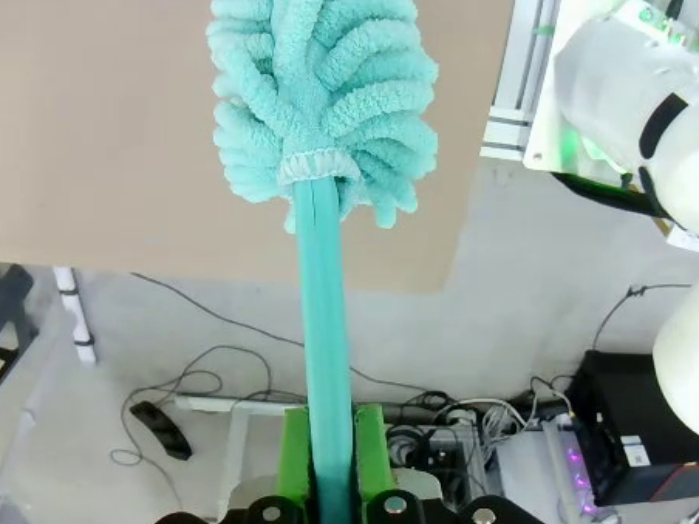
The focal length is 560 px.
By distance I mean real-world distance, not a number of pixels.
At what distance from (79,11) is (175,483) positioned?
2341 mm

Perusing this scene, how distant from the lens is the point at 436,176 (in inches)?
18.13

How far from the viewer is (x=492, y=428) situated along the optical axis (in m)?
1.929

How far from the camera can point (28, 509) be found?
2593 millimetres

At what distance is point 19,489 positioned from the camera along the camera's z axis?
2461 mm

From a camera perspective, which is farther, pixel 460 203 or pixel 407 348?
pixel 407 348

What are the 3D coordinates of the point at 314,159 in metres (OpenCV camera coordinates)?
(-0.007, -0.022, 0.118)

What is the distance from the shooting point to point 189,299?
166.9cm

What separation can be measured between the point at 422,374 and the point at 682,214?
60.92 inches

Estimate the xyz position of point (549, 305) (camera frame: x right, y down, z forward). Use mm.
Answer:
(628, 131, 1683)

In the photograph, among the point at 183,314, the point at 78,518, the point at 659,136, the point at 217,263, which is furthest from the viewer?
the point at 78,518

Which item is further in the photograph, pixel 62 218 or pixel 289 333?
pixel 289 333

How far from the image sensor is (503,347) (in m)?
1.785

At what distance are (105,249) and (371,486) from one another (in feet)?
1.472

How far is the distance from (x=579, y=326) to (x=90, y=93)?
1690mm

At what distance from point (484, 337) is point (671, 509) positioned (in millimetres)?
2021

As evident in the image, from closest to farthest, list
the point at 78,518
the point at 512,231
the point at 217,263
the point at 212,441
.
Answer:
the point at 217,263, the point at 512,231, the point at 212,441, the point at 78,518

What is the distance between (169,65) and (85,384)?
1.838m

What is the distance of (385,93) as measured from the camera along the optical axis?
118mm

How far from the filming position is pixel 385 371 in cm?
184.5

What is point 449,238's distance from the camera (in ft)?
1.631

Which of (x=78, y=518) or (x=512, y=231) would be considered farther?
(x=78, y=518)

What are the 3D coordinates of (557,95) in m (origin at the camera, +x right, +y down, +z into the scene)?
(0.219, -0.174, 0.545)
